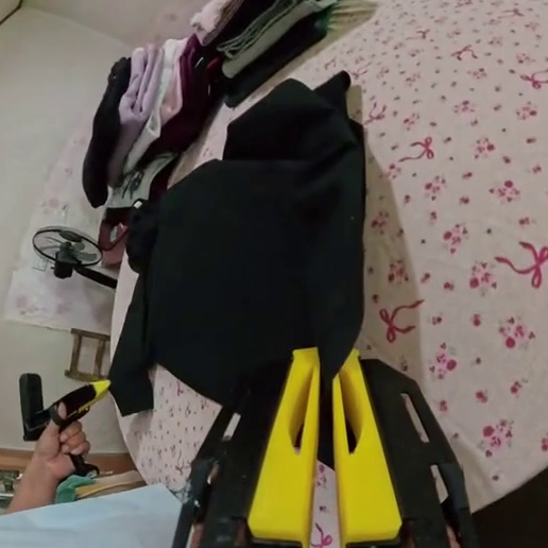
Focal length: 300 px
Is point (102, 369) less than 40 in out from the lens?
No.
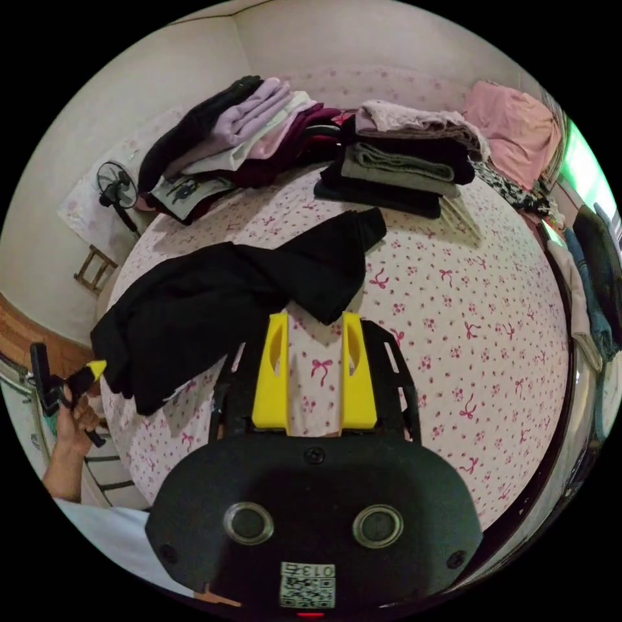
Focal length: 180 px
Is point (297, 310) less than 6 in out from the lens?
No.
